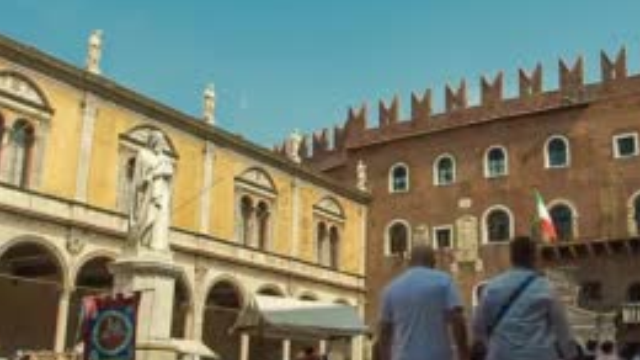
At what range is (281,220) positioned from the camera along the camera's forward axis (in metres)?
30.8

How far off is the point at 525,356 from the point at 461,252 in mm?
28090

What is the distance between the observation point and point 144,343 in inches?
475

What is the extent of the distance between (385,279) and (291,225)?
17.1 feet

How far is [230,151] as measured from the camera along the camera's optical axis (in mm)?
29101

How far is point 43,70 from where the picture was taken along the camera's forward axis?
23.6m

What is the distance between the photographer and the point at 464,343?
154 inches

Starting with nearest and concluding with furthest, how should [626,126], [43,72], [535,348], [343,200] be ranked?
[535,348] → [43,72] → [626,126] → [343,200]

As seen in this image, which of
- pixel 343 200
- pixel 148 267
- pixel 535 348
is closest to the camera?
pixel 535 348

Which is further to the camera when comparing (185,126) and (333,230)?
(333,230)

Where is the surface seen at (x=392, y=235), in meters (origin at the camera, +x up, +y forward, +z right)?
(-2.49, 34.05, 3.32)

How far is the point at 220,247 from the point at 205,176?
2.56 meters

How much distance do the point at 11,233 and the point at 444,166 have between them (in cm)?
1786

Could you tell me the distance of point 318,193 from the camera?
108ft

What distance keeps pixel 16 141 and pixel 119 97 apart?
146 inches

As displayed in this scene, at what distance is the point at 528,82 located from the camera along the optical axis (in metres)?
31.7

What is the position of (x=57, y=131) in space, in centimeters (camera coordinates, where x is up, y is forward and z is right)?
(134, 2363, -741)

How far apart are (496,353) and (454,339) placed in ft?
0.78

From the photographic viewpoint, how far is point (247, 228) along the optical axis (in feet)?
96.8

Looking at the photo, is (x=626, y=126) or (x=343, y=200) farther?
(x=343, y=200)

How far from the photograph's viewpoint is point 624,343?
25.9 meters

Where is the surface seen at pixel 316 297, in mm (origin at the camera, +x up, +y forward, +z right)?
(-4791, 31458, -50)
